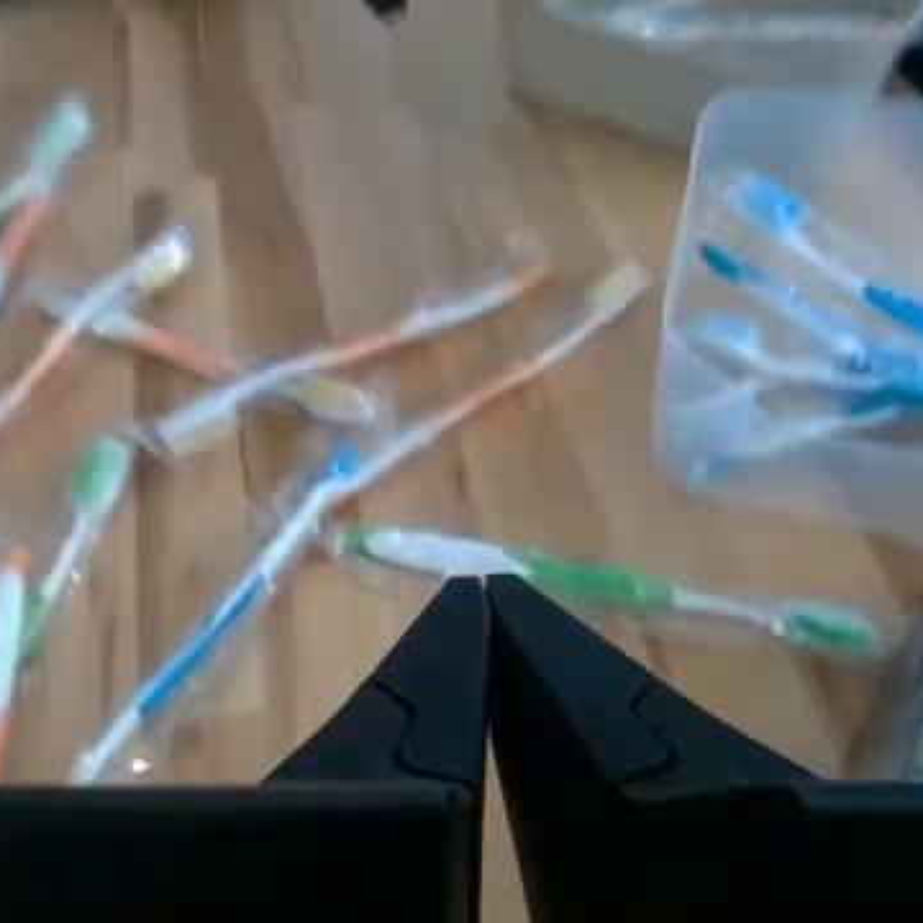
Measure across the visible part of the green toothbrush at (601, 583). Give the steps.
Physical span ≈ 19.4 cm
Edges: (338, 531), (884, 640)
Span in pixels = √((884 − 338)² + (640 − 531)²) = 557 px
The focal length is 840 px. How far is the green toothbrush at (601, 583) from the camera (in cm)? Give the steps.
Depth = focal length × physical span ÷ span in pixels = 840 × 19.4 ÷ 557 = 29.3 cm
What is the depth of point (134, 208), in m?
0.423
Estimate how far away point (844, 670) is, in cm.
27.7
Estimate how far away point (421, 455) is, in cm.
33.3
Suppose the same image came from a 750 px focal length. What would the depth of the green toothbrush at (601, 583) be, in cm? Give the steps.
Depth = focal length × physical span ÷ span in pixels = 750 × 19.4 ÷ 557 = 26.1 cm
